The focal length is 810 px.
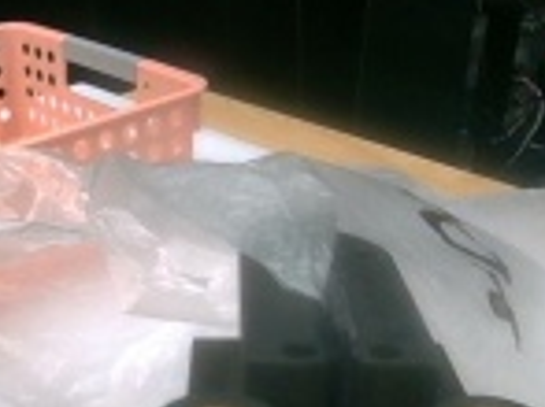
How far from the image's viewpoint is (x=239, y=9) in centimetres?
149.9

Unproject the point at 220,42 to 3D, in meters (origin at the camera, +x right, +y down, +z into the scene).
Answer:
(-0.096, -0.292, 1.504)

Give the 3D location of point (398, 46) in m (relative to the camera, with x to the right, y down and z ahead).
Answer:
(0.235, -0.293, 1.555)

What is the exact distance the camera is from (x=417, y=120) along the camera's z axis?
5.512 feet

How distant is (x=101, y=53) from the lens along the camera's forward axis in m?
0.491

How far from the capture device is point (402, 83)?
160.6cm

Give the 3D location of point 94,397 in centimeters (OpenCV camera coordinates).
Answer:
(-7.3, 7.9, 32.1)

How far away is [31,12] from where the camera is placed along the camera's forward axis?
4.073 feet

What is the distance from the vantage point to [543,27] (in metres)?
1.924

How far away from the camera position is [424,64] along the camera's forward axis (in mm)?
1634

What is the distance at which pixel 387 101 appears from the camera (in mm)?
1591

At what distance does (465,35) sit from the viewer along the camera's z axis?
1.680m
